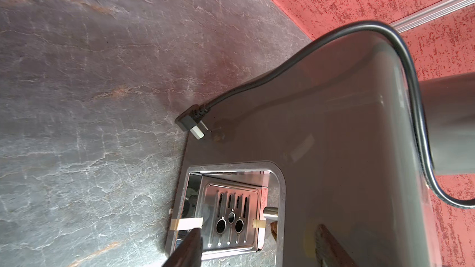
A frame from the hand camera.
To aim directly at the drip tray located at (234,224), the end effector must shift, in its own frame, down.
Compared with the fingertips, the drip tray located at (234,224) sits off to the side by 3.8 centimetres to the left.
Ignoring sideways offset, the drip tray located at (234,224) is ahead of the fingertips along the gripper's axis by 14.0 centimetres.
